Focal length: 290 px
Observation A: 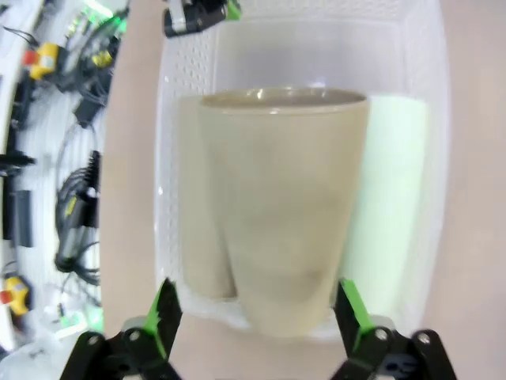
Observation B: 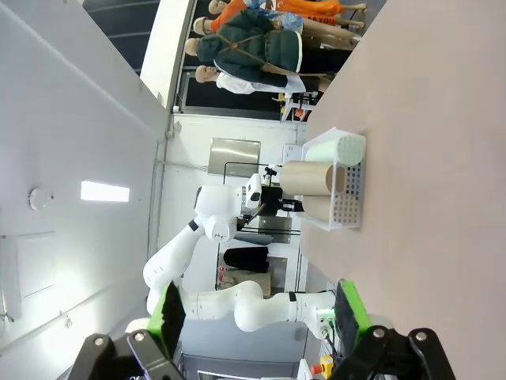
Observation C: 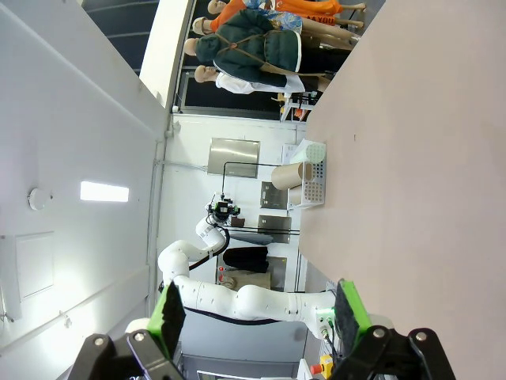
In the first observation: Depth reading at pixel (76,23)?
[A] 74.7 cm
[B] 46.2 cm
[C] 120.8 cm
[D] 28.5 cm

[B]

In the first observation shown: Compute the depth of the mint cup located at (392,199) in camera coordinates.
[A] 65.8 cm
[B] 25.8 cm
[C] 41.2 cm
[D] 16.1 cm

[D]

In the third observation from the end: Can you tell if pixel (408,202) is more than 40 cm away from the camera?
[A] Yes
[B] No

[B]

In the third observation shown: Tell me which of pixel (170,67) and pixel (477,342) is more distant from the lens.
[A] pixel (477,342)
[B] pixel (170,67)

[B]

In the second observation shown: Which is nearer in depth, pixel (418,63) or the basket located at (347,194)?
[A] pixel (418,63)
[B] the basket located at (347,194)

[A]

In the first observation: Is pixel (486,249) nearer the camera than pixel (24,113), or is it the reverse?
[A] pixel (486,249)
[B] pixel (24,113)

[A]

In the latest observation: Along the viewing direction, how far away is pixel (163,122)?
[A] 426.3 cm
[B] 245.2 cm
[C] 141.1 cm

[A]

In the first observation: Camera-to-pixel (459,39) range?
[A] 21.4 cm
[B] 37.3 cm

[A]

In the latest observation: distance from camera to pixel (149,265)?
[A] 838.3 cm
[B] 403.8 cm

[B]

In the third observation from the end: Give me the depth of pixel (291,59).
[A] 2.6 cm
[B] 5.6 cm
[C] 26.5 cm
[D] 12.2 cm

[C]

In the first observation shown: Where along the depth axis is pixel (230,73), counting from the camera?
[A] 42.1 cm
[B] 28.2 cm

[B]

